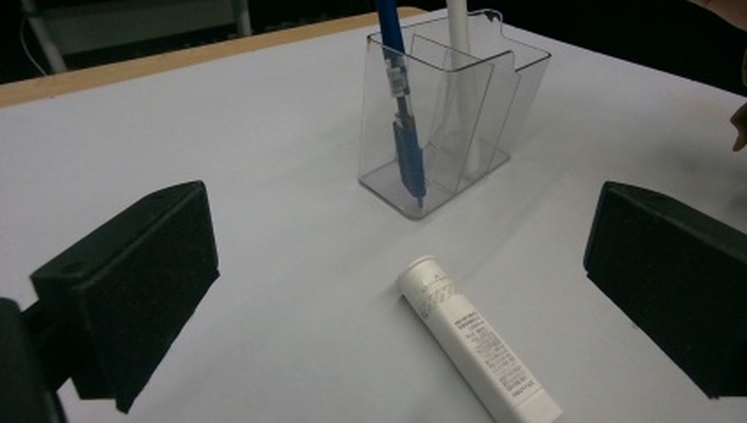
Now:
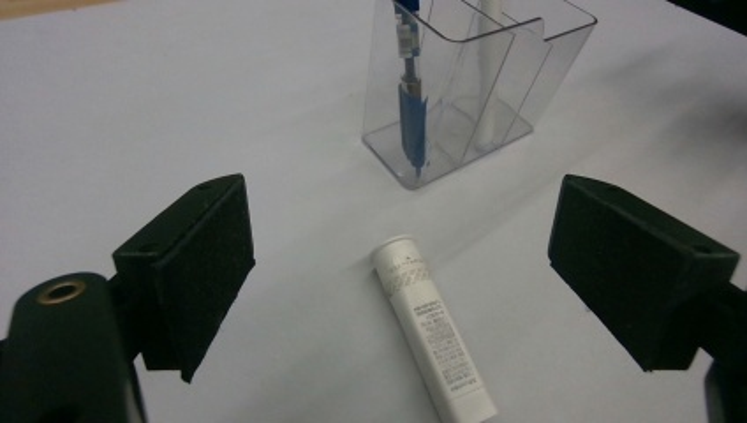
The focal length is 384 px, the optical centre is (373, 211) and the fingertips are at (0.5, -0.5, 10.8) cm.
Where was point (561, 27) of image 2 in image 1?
[525, 60]
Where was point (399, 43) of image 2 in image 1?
[390, 84]
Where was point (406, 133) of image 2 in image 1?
[405, 166]
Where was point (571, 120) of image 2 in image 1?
[539, 148]
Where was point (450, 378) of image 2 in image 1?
[508, 384]
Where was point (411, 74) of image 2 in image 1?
[404, 111]
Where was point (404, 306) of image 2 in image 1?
[444, 322]
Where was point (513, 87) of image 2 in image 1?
[492, 118]
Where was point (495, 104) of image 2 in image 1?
[480, 134]
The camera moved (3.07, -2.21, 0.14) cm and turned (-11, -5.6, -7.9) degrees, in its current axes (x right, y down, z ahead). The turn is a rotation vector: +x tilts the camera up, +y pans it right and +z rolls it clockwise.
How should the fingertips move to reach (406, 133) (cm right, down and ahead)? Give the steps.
In image 1: (405, 166)
Lens distortion: small
With the camera's turn undone = (405, 166) rotated by (11, 5.6, 7.9) degrees = (457, 95)
Parallax in x = 457 - 406 = 51 px
Pixels from centre = 457 - 373 = 84 px
Depth = (focal length * move right - pixels from centre * move ahead) / parallax = (384 * 3.07 - 84 * 0.14) / 51 = (1178.88 - 11.76) / 51 = 1167.12 / 51 = 22.9 cm
Right of the camera = (x - centre x) * depth / focal length = (406 - 373) * 22.9 / 384 = 2.0 cm
Down from the camera = (y - centre y) * depth / focal length = (133 - 211) * 22.9 / 384 = -4.7 cm
Offset = (right, down, depth) - fingertips = (2.0, -4.7, 22.9) - (0.5, -0.5, 10.8) = (1.5, -4.2, 12.1) cm
Would closing now pinch that exact spot? no
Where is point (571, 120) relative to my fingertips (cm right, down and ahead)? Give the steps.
In image 1: (539, 148)
Lens distortion: small
With the camera's turn undone = (539, 148) rotated by (11, 5.6, 7.9) degrees = (608, 93)
Parallax in x = 608 - 571 = 37 px
Pixels from centre = 608 - 373 = 235 px
Depth = (focal length * move right - pixels from centre * move ahead) / parallax = (384 * 3.07 - 235 * 0.14) / 37 = (1178.88 - 32.9) / 37 = 1145.98 / 37 = 31.0 cm
Right of the camera ≈ 16.1 cm
Down from the camera ≈ -7.4 cm
Offset = (right, down, depth) - fingertips = (16.1, -7.4, 31.0) - (0.5, -0.5, 10.8) = (15.6, -6.9, 20.2) cm
Would closing now pinch that exact spot? no
